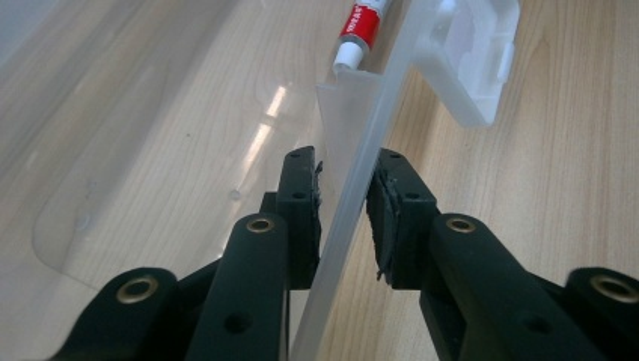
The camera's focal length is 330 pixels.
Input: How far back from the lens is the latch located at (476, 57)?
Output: ~13.2 cm
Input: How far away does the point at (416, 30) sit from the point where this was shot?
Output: ~9.5 cm
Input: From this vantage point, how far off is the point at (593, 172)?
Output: ~17.0 cm
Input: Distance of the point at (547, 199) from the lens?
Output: ~16.6 cm
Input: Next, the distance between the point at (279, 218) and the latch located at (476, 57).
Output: ~10.8 cm
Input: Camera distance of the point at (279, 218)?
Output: ~7.9 cm
